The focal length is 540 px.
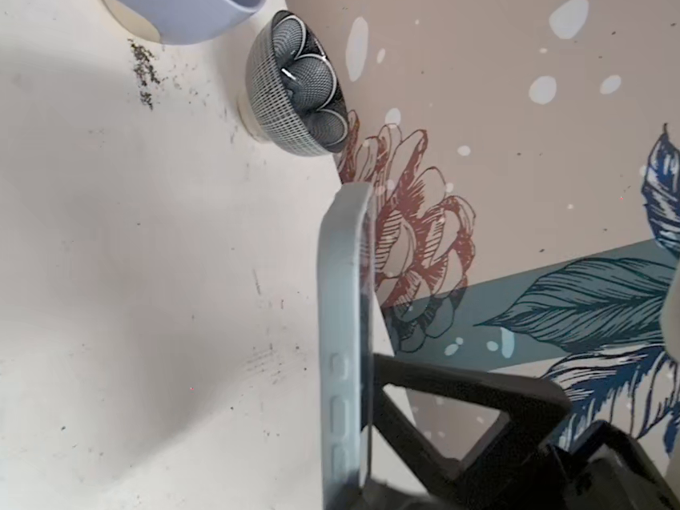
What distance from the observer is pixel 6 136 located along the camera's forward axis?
0.23 m

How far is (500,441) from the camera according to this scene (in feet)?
0.77

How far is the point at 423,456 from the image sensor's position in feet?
0.78

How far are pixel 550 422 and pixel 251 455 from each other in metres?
0.18

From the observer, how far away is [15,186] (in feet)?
0.75

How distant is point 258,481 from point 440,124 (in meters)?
0.42

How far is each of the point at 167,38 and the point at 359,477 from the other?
0.938 ft

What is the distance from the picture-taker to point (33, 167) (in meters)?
0.24

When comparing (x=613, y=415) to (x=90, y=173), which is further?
(x=613, y=415)

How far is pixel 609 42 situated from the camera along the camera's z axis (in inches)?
22.09

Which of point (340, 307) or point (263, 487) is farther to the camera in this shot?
point (263, 487)

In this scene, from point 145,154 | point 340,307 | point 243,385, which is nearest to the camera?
point 340,307

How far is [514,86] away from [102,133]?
17.02 inches

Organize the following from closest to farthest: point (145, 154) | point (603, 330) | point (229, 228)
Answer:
point (145, 154) < point (229, 228) < point (603, 330)

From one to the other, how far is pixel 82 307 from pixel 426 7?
1.666ft

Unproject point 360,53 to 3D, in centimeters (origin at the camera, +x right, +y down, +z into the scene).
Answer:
(1.6, -21.7, 65.4)

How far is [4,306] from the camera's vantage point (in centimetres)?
20.8

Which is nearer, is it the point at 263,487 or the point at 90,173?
the point at 90,173

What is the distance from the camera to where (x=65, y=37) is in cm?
28.6

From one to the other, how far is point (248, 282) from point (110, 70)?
0.542 feet

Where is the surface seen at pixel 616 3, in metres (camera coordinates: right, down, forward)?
(0.229, -0.206, 0.557)

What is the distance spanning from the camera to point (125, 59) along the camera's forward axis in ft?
1.08

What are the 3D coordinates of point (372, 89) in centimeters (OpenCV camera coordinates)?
(3.0, -17.7, 65.2)
